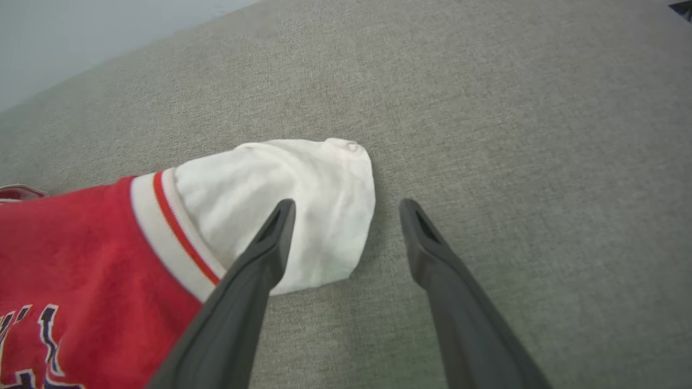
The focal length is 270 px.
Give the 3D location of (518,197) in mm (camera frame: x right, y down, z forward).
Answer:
(94, 3, 141)

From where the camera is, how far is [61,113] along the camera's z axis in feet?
0.94

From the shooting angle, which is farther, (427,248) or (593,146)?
(593,146)

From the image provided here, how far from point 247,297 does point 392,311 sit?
88 mm

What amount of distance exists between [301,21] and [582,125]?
243 mm

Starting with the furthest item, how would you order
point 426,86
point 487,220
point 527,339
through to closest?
point 426,86 → point 487,220 → point 527,339

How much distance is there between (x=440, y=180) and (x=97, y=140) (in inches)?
11.99

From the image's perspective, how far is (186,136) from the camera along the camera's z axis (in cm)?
20.9

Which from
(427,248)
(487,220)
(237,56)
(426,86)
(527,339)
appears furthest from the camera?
(237,56)

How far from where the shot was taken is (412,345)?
126mm

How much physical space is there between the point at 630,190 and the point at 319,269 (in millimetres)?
169

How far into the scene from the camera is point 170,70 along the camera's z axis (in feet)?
0.87

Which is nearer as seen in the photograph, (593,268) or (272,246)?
(272,246)

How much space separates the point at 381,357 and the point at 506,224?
9.4 cm

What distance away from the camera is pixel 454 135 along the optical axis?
0.535 feet

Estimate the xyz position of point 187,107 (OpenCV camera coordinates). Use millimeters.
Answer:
(-136, -73, 226)

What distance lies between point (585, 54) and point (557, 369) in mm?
197

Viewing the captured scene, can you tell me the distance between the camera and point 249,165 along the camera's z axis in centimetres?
14.1

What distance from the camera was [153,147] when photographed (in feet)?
0.70

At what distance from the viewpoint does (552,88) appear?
0.16m

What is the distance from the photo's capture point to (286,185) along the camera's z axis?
138 mm

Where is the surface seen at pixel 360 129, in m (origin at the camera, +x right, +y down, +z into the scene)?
(0.011, -0.042, 0.178)
